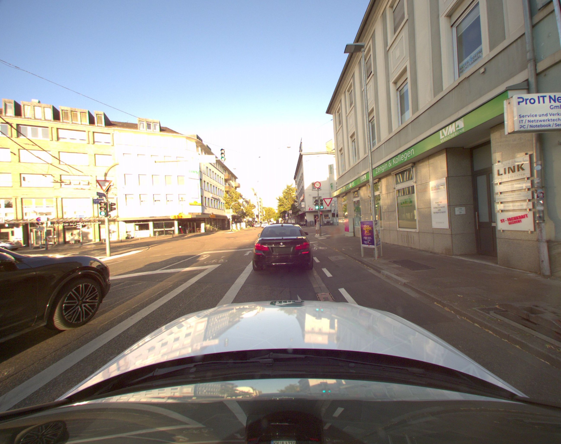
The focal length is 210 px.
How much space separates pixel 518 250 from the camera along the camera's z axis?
4603 mm

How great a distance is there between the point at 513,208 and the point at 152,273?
9745mm

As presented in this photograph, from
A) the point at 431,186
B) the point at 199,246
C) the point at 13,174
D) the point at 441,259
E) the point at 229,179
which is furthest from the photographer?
the point at 229,179

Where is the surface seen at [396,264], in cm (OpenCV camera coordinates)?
(316, 120, 590)

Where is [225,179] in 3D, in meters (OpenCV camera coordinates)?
(-15.43, -10.68, 55.19)

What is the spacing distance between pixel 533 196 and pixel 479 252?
265cm

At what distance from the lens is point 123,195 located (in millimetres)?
31489

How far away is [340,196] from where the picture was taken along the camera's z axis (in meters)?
17.9

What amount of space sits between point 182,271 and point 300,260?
3.99 metres

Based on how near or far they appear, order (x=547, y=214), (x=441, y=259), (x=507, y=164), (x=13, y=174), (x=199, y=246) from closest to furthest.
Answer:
(x=547, y=214), (x=507, y=164), (x=441, y=259), (x=199, y=246), (x=13, y=174)

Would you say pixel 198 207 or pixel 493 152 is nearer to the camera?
pixel 493 152

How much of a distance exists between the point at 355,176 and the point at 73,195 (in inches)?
1468

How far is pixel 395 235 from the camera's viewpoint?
31.5ft

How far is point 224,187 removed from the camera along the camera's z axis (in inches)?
2122

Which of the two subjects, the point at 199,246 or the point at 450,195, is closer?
the point at 450,195

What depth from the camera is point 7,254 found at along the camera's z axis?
2.55 metres

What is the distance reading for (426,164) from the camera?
726 cm

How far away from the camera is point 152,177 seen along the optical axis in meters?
33.3

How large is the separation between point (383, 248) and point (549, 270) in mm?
4999

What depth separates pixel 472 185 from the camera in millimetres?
6355

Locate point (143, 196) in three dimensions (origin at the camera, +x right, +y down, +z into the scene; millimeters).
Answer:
(-21933, -3647, 32631)

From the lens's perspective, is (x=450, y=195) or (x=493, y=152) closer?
(x=493, y=152)

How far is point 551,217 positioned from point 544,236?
375 millimetres
